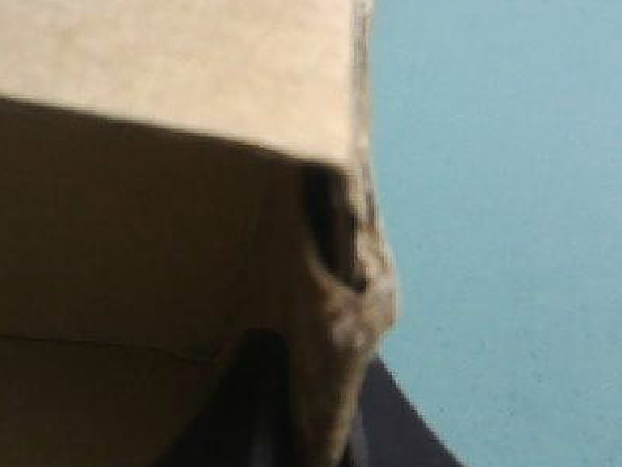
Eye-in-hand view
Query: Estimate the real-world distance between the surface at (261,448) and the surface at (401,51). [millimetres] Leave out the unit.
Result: 307
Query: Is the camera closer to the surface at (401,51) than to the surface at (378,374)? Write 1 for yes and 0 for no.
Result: 0
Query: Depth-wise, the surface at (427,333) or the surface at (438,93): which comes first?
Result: surface at (427,333)
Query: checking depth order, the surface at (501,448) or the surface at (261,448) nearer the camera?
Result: surface at (261,448)
